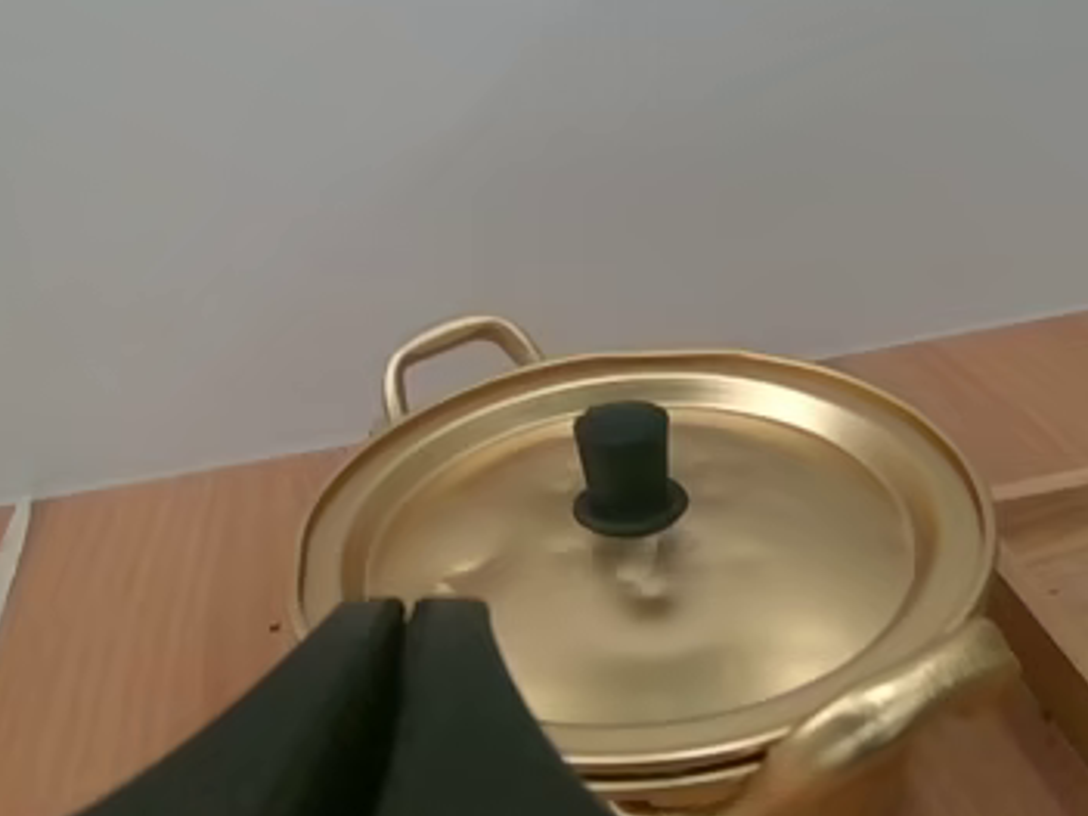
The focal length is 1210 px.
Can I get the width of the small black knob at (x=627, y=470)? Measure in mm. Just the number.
20

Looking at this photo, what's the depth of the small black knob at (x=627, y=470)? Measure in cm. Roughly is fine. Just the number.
28

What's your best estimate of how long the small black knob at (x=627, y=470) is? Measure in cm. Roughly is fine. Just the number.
3

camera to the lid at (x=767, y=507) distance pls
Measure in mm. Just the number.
291

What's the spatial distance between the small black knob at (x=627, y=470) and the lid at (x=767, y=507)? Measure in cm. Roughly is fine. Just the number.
4

